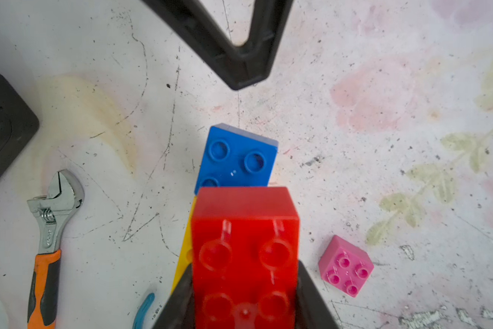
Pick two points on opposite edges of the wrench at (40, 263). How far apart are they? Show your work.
True size ≈ 16.9 cm
Endpoints: (27, 325), (62, 170)
Size in the image = sqrt((62 - 27)^2 + (325 - 170)^2) = 159 px
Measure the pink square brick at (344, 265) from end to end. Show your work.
True size ≈ 3.5 cm
Endpoints: (333, 285), (356, 246)
Size in the image = sqrt((356 - 333)^2 + (285 - 246)^2) = 45 px
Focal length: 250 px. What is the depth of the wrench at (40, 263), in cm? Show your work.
Depth = focal length * true size / size in the image = 250 * 16.9 / 159 = 26.6 cm
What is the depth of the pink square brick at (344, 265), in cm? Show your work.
Depth = focal length * true size / size in the image = 250 * 3.5 / 45 = 19.4 cm
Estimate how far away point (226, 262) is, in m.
0.071
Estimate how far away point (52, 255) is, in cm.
26.0
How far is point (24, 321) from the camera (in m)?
0.289
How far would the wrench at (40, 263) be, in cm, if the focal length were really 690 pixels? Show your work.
Depth = focal length * true size / size in the image = 690 * 16.9 / 159 = 73.3 cm
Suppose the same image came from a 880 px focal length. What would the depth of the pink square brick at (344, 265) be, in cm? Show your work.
Depth = focal length * true size / size in the image = 880 * 3.5 / 45 = 68.4 cm
